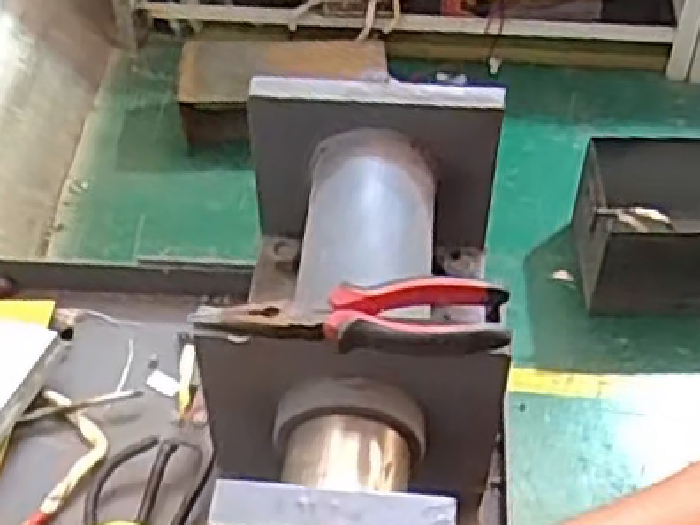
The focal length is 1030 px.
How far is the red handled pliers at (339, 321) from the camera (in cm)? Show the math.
Edge pixels: (194, 315), (502, 315)
Physical span across the view ≈ 19.2 cm
Span in pixels = 502 - 194 = 308 px
Distance from the camera = focal length · physical span / span in pixels = 1030 · 19.2 / 308 = 64.2 cm
